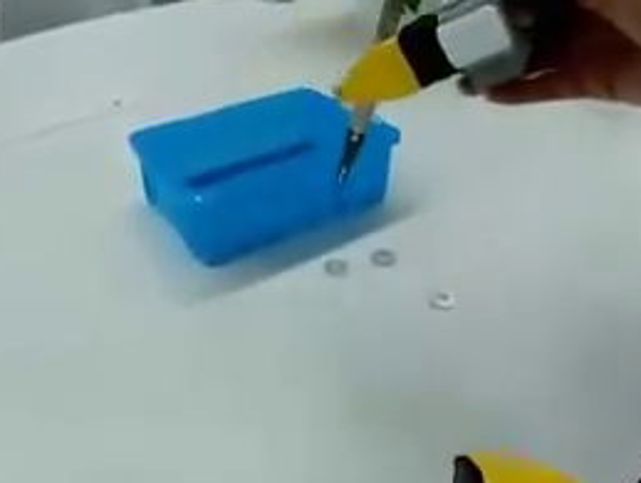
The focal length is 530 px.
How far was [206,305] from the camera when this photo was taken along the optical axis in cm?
30.4

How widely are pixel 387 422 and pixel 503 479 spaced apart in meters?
0.157

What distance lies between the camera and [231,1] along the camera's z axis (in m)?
1.040

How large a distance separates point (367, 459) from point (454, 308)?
0.116 m

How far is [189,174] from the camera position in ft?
1.321

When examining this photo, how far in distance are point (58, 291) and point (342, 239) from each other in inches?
7.66

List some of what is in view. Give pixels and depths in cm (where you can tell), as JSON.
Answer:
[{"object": "container", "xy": [256, 172]}, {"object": "washers", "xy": [387, 261], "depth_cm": 34.5}, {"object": "tweezers", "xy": [355, 144], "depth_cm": 28.1}]

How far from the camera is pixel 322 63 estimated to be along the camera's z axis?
677 millimetres

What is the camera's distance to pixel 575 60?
231 mm

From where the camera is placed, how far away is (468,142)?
0.490m

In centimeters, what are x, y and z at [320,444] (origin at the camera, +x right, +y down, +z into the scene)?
(0.4, 9.5, 23.5)

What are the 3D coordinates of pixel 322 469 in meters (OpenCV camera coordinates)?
(0.006, 0.103, 0.224)

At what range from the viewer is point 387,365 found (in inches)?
10.82

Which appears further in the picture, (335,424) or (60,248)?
(60,248)

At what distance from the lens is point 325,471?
8.79 inches

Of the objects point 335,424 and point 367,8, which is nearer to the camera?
point 335,424

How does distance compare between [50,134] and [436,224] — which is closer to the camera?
[436,224]

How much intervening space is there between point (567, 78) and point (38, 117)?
0.550m
